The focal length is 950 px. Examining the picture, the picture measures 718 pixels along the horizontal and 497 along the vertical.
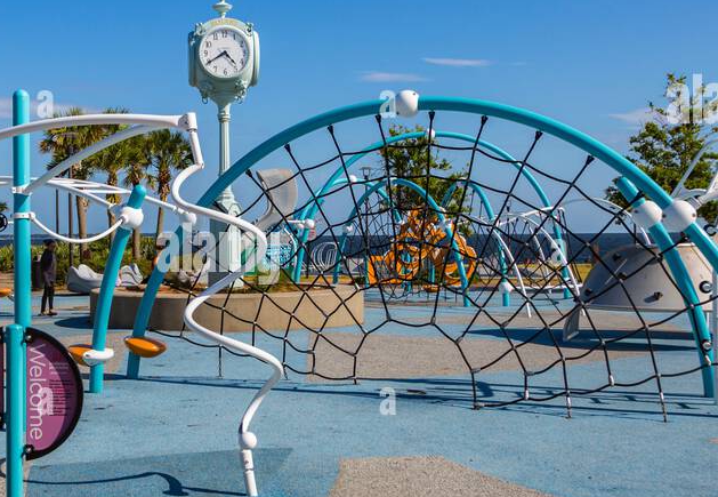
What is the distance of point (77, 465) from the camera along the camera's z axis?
7.59 meters

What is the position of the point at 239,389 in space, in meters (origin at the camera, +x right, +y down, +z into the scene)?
(-1.53, 1.79, 11.90)

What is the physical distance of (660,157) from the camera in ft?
113

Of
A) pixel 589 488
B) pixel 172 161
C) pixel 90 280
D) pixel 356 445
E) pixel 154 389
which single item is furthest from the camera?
pixel 172 161

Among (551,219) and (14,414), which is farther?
(551,219)

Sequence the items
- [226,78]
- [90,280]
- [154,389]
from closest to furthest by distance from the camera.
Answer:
[154,389], [226,78], [90,280]

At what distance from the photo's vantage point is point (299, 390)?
1175 centimetres

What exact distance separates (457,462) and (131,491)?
9.34 ft

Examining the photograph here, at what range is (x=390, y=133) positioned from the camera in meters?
37.0

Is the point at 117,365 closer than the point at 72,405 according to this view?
No

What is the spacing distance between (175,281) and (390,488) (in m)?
12.3

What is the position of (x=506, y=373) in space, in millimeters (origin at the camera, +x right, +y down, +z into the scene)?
(2009, 1742, 13509)

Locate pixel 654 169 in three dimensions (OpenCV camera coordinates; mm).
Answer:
(9943, -2630, 34471)

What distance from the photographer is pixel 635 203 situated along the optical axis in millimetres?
9891

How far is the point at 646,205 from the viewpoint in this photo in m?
9.66

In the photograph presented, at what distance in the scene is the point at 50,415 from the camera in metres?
4.45

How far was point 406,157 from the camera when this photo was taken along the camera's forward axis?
28.1 metres

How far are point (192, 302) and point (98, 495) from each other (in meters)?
1.69

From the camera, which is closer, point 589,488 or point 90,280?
point 589,488

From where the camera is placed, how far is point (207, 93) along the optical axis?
20.3m

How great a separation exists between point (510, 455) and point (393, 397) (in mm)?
2921

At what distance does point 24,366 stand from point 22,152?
48.7 inches

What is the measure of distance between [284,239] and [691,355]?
12.2 meters
